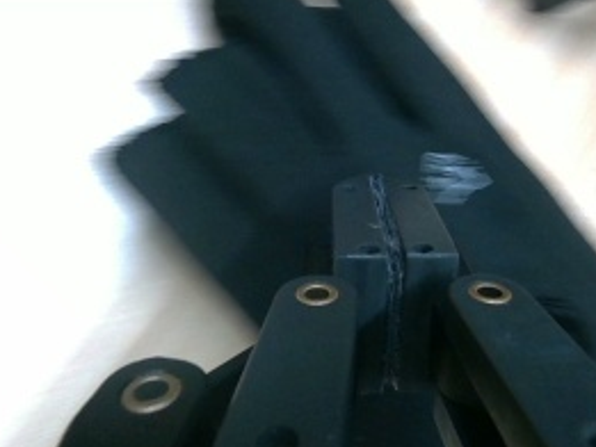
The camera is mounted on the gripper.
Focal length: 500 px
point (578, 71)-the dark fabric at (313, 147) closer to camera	the dark fabric at (313, 147)
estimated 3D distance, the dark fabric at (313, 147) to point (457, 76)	62 mm
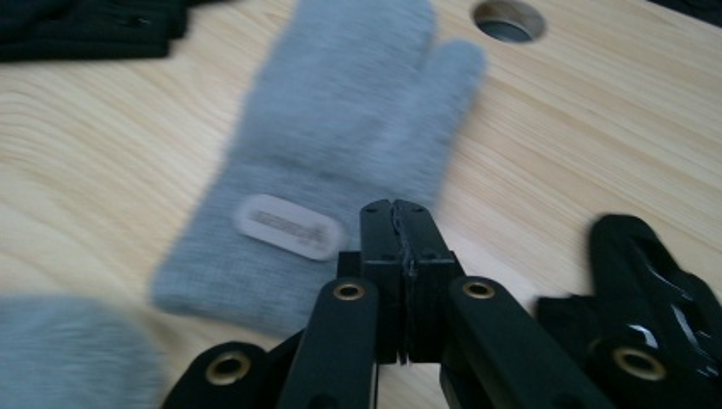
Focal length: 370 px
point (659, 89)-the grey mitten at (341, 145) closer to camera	the grey mitten at (341, 145)
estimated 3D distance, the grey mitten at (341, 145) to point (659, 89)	199 mm
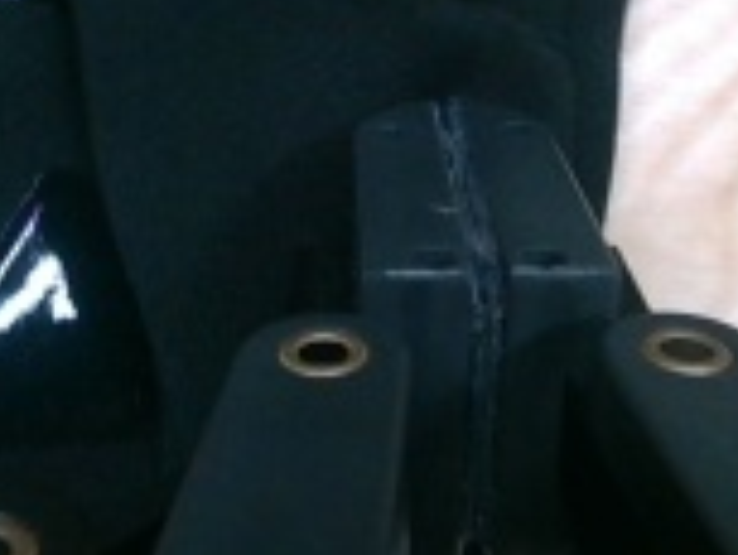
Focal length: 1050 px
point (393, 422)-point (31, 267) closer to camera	point (393, 422)
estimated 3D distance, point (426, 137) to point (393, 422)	39 mm
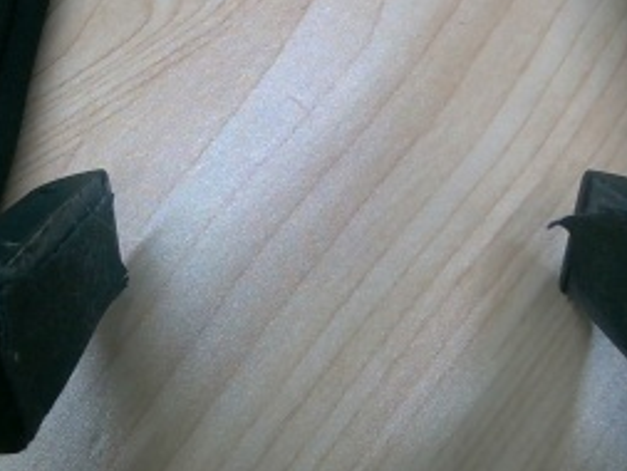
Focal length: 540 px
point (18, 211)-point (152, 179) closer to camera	point (18, 211)
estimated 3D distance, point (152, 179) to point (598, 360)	89 mm
